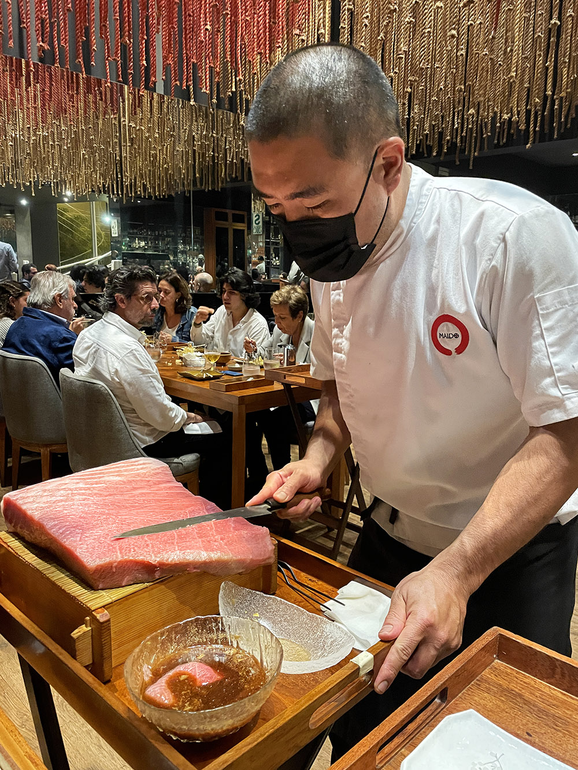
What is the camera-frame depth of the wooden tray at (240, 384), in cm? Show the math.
Edge pixels: (208, 383), (271, 383)
Actual size parallel to the image plane ≈ 34.9 cm
Size in the image = 271 − 208 = 63 px
Focal length ≈ 580 px
Distance from the camera = focal length × actual size ÷ size in the image = 580 × 34.9 ÷ 63 = 321.3 cm
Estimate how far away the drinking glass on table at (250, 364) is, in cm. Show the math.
Edge pixels: (251, 352), (251, 376)
Actual size parallel to the image plane ≈ 14.9 cm
Size in the image = 376 − 352 = 24 px
Distance from the camera = focal length × actual size ÷ size in the image = 580 × 14.9 ÷ 24 = 360.1 cm
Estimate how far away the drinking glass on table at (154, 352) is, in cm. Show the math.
Edge pixels: (146, 341), (159, 361)
Actual size parallel to the image plane ≈ 17.2 cm
Size in the image = √((159 − 146)² + (361 − 341)²) = 24 px
Distance from the camera = focal length × actual size ÷ size in the image = 580 × 17.2 ÷ 24 = 415.7 cm
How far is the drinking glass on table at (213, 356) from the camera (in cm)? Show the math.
Edge pixels: (211, 345), (211, 369)
Actual size parallel to the image plane ≈ 18.6 cm
Size in the image = 369 − 345 = 24 px
Distance from the camera = focal length × actual size ÷ size in the image = 580 × 18.6 ÷ 24 = 449.5 cm
